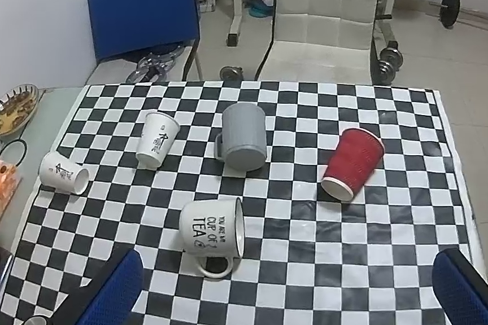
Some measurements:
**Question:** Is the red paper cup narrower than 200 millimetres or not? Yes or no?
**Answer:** Yes.

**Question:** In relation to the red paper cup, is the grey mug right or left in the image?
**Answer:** Left.

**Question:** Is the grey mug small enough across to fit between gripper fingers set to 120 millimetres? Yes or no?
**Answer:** Yes.

